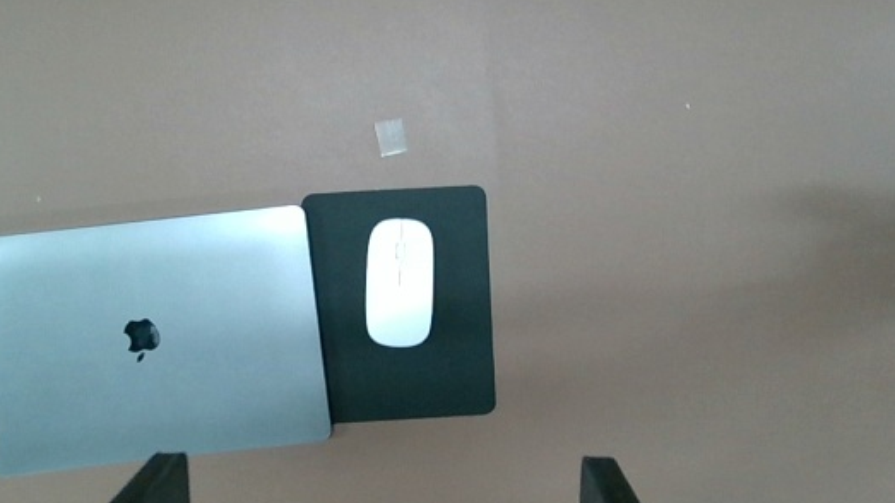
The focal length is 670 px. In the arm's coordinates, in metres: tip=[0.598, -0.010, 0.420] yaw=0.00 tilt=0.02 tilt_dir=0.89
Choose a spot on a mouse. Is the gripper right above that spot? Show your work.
Mouse: at (401, 243)
Spot straight below the gripper: (412, 255)
Gap right in the picture ~ -0.010 m
Gap up in the picture ~ 0.010 m
Picture right, in the arm's axes = (cos(yaw), sin(yaw)) = (cos(0.00), sin(0.00)) = (1.000, 0.000)
Picture up, in the arm's axes = (-sin(yaw), cos(yaw)) = (0.000, 1.000)
Move = gap right * picture right + gap up * picture up = -0.010 * (1.000, 0.000) + 0.010 * (0.000, 1.000) = (-0.010, 0.010) m
Goal = tip + move = (0.598, -0.010) + (-0.010, 0.010) = (0.588, 0.000) m
Distance to move = sqrt((-0.010)**2 + 0.010**2) = 0.014 m
Lined up (within 0.02 m)? 0.014 < 0.02, so yes
